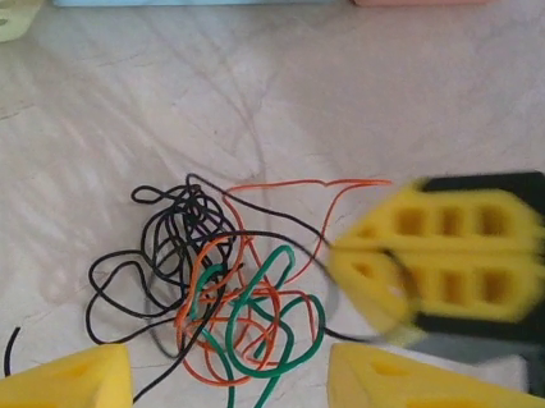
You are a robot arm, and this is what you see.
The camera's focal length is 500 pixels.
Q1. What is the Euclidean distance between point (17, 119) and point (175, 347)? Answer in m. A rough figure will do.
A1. 0.12 meters.

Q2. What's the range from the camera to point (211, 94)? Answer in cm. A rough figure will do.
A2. 27 centimeters.

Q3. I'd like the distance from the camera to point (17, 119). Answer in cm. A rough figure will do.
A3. 20 centimeters.

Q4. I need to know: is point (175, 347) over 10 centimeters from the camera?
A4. Yes.

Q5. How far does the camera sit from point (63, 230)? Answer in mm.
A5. 209 millimeters.

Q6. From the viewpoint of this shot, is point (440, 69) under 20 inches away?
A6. Yes.

